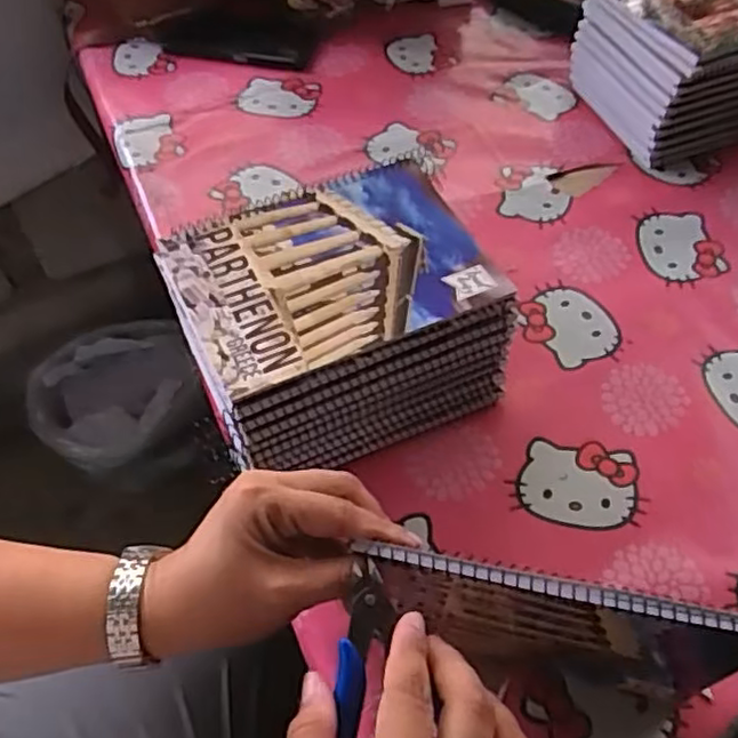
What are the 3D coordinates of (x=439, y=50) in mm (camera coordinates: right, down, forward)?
(78, -351, 824)

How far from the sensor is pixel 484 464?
1.730 feet

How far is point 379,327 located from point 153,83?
0.497 metres

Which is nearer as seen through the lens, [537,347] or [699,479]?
[699,479]

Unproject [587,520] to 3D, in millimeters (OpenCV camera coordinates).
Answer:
(151, 105, 504)

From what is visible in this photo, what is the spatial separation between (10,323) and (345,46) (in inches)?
27.22

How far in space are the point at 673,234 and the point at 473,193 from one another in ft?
0.598

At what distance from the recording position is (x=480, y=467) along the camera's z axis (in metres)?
0.526

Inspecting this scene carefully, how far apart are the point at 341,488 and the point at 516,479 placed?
0.204 m

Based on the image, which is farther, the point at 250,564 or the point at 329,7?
the point at 329,7

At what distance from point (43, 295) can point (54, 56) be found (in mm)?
374

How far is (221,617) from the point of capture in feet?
1.093

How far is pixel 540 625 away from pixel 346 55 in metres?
0.666

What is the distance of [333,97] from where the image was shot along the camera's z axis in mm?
786

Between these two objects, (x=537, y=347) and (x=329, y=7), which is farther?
(x=329, y=7)

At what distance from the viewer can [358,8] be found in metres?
0.862

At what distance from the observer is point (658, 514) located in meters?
0.504

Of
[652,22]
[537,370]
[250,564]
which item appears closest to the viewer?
[250,564]

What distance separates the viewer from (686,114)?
2.211 feet

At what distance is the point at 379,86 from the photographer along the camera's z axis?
798 millimetres

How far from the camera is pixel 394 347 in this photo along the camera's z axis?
0.463 meters

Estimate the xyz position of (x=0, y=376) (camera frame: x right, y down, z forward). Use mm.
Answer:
(-599, 13, 1196)

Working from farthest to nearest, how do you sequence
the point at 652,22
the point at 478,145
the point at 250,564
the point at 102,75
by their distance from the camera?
the point at 102,75, the point at 478,145, the point at 652,22, the point at 250,564
